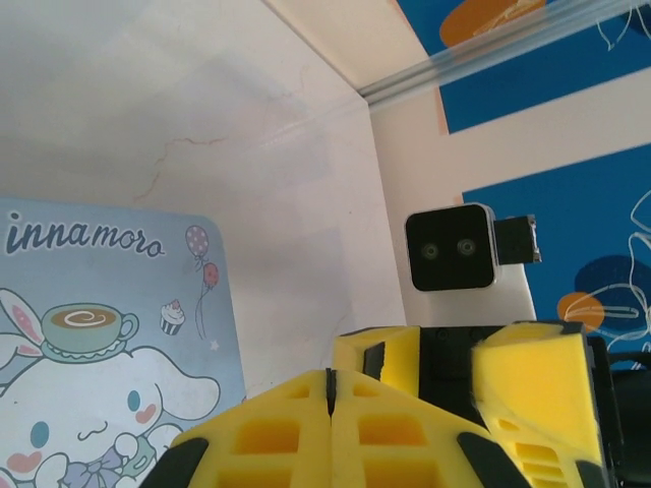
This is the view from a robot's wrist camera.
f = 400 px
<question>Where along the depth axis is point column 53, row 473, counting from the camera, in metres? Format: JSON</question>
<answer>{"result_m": 0.13}</answer>
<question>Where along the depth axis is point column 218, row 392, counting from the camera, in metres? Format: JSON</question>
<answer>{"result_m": 0.20}</answer>
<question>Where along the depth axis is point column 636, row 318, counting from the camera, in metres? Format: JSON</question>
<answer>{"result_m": 0.56}</answer>
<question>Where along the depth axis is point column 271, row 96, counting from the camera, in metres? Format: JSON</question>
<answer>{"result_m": 0.46}</answer>
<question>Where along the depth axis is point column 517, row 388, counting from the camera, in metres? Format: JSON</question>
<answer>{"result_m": 0.10}</answer>
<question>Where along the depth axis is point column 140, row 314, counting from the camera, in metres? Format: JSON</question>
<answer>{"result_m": 0.18}</answer>
